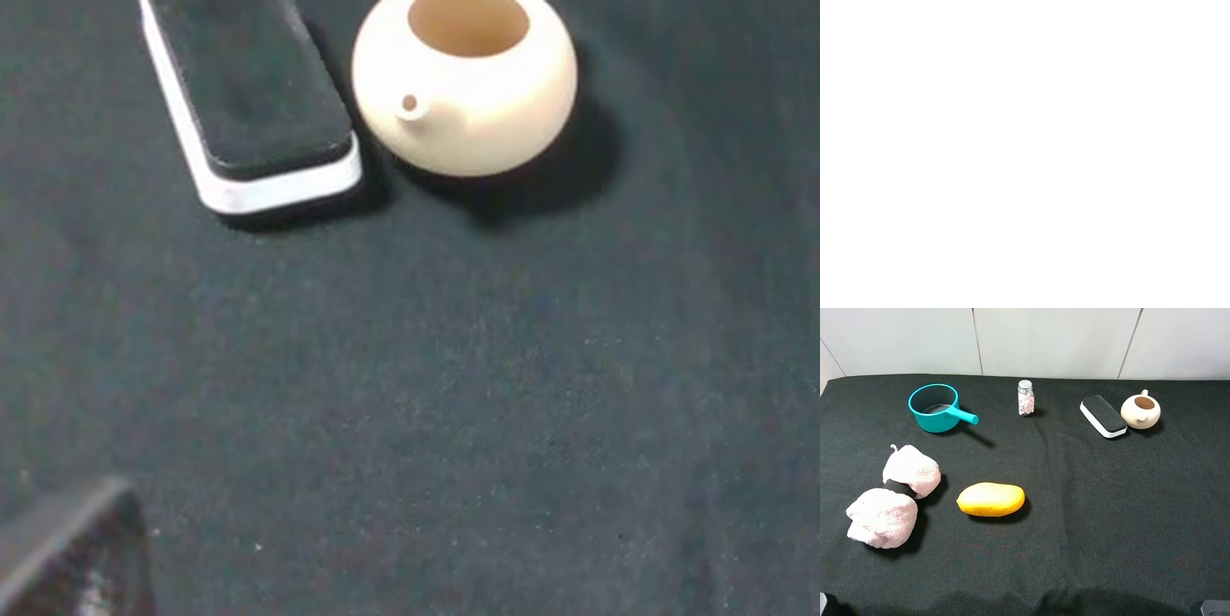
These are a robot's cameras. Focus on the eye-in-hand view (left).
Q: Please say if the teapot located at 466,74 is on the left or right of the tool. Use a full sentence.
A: Relative to the end effector, the teapot located at 466,74 falls on the left.
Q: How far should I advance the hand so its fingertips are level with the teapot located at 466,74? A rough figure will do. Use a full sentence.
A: Moving straight along its axis, the tool tip reaches the level of the teapot located at 466,74 after 35 centimeters.
